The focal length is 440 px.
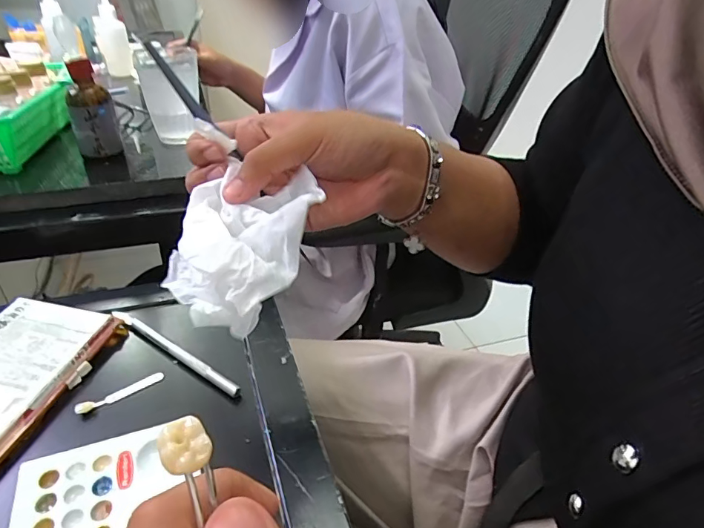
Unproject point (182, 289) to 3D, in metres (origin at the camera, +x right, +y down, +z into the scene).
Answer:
(-0.090, 0.014, 0.226)

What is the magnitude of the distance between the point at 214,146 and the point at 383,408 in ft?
0.877

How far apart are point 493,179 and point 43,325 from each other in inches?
13.65

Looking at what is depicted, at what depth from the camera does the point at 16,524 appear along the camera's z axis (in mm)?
205

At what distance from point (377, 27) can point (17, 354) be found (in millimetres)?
503

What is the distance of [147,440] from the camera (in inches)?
9.68

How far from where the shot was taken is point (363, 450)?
1.257ft

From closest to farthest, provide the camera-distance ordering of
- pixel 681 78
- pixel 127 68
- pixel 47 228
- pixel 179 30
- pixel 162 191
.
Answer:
pixel 681 78, pixel 47 228, pixel 162 191, pixel 127 68, pixel 179 30

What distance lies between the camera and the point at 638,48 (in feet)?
0.685

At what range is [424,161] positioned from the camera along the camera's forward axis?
0.275m

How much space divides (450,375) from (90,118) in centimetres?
42.4

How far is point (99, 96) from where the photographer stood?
0.423 meters

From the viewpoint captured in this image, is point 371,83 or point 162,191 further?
point 371,83

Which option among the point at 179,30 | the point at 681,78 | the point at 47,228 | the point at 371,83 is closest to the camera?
the point at 681,78

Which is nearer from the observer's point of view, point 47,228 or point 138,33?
point 47,228

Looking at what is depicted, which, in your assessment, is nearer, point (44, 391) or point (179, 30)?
point (44, 391)

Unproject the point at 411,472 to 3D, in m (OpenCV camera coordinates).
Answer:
(0.048, 0.172, 0.370)

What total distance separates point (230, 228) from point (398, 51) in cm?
40.9

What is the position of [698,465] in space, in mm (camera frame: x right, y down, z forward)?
(116, 68, 160)

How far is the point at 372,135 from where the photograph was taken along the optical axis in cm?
24.5

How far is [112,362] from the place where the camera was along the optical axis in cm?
30.9

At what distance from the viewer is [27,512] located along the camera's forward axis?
209 millimetres

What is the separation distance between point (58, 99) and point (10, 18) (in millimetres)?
657
